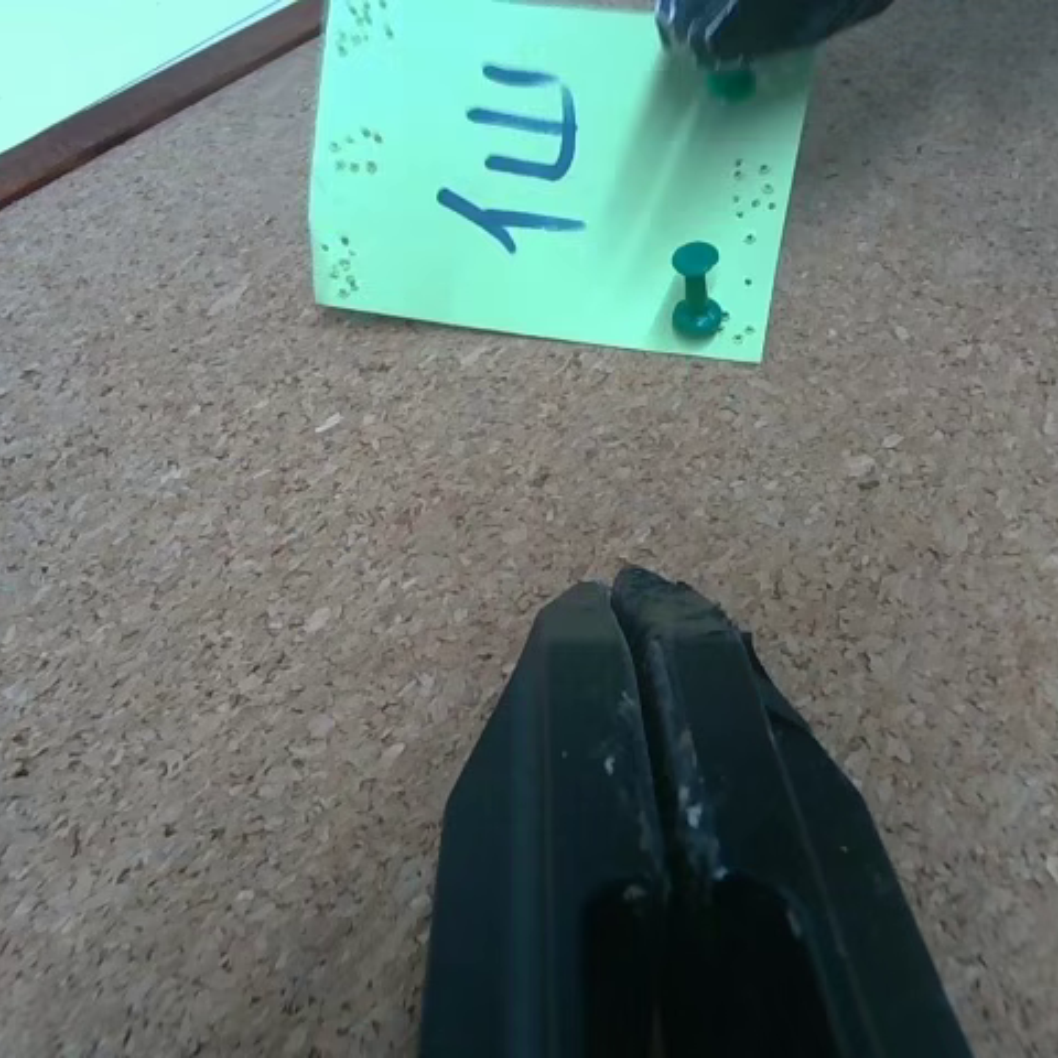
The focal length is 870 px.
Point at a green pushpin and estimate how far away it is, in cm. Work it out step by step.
Location: (699, 318)
Edge pixels: (698, 243), (698, 338)
Size in pixels = 338 - 243 = 95 px
Actual size ≈ 1.4 cm
Depth = focal length * actual size / size in pixels = 870 * 1.4 / 95 = 12.8 cm
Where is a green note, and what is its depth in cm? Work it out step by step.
Location: (516, 159)
Edge pixels: (316, 141), (784, 199)
Size in pixels = sqrt((784 - 316)^2 + (199 - 141)^2) = 472 px
Actual size ≈ 7.7 cm
Depth = focal length * actual size / size in pixels = 870 * 7.7 / 472 = 14.2 cm
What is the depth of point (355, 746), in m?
0.10
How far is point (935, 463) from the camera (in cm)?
12.0
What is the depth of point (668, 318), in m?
0.14
